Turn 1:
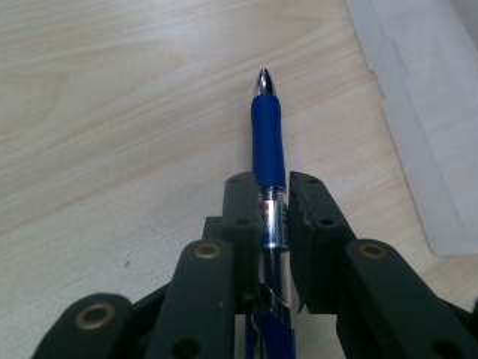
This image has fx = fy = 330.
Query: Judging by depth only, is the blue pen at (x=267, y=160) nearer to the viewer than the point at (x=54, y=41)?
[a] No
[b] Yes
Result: b
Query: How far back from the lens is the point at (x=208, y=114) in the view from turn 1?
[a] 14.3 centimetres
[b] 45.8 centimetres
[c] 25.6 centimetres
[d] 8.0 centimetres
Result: a
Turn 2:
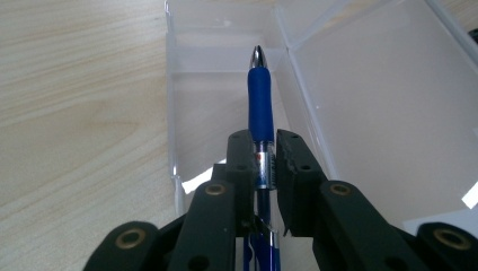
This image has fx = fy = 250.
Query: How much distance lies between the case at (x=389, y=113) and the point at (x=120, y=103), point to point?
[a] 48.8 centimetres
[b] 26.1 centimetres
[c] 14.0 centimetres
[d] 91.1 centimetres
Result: c
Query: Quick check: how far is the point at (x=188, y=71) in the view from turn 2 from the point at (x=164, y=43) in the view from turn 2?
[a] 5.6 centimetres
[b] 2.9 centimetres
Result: b
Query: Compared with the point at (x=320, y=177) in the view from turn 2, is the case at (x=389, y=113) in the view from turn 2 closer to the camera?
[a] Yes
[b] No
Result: b
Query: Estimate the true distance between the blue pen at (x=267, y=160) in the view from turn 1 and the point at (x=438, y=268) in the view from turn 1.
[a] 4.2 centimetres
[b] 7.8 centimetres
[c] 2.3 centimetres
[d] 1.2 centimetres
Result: b
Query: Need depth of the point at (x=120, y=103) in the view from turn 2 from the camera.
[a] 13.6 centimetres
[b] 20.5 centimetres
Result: a
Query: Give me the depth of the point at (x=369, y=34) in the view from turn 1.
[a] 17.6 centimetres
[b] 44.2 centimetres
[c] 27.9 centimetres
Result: a
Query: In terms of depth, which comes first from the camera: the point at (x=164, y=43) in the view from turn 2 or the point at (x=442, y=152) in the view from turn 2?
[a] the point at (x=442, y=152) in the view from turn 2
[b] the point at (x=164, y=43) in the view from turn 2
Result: a
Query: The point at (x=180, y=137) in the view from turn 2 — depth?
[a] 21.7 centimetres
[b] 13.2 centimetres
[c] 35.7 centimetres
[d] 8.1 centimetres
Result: b
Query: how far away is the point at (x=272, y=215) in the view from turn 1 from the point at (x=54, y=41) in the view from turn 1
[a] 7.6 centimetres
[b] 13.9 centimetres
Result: b
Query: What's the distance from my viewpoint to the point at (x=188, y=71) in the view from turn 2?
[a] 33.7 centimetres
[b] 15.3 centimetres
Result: b
